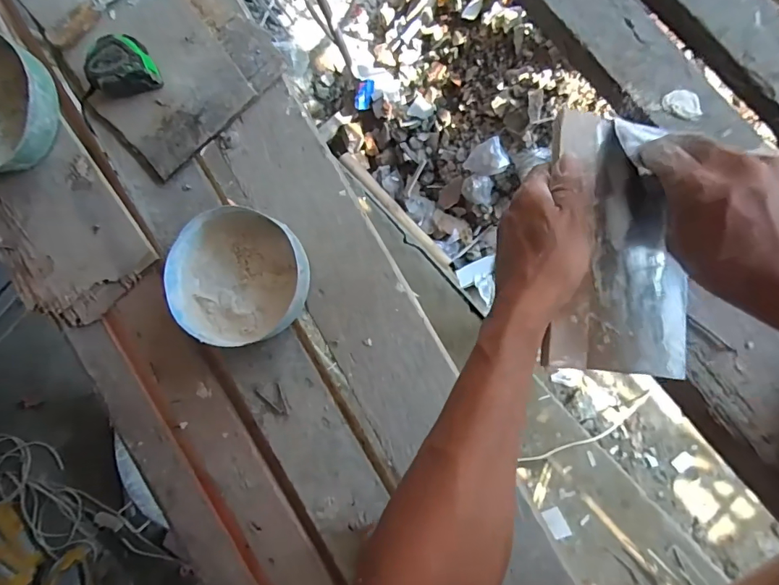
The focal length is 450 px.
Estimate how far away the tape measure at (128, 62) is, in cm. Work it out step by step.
Edges: (83, 70), (159, 70)
True span: about 9.6 cm
Span in pixels = 159 - 83 = 76 px
Depth = focal length * true span / span in pixels = 450 * 9.6 / 76 = 56.8 cm
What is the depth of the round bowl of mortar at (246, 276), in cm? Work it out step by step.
Edges: (162, 276), (310, 276)
True span: about 17.6 cm
Span in pixels = 310 - 162 = 148 px
Depth = focal length * true span / span in pixels = 450 * 17.6 / 148 = 53.5 cm
